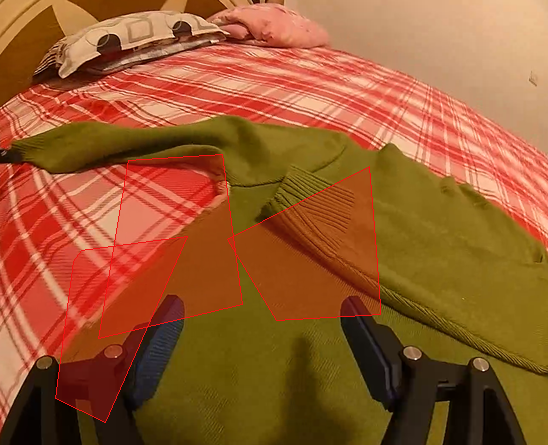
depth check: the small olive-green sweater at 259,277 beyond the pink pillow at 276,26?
nope
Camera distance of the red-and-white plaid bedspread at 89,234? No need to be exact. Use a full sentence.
The red-and-white plaid bedspread at 89,234 sits 170 mm from the camera.
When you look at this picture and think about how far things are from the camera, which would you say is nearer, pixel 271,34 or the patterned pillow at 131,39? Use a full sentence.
In the depth comparison of pixel 271,34 and the patterned pillow at 131,39, the closer one is the patterned pillow at 131,39.
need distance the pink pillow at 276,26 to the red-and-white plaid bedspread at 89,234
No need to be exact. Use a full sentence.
In the real scene, the pink pillow at 276,26 and the red-and-white plaid bedspread at 89,234 are separated by 1041 mm, point to point.
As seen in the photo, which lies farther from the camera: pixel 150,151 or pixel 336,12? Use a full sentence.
Given pixel 150,151 and pixel 336,12, the farther one from the lens is pixel 336,12.
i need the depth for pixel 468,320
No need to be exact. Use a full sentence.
The range from the camera to pixel 468,320 is 148 mm.
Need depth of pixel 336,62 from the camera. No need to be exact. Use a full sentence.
From the lens, pixel 336,62 is about 759 mm away.
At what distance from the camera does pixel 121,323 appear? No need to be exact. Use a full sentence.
The estimated depth of pixel 121,323 from the camera is 125 mm.
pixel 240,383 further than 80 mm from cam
yep
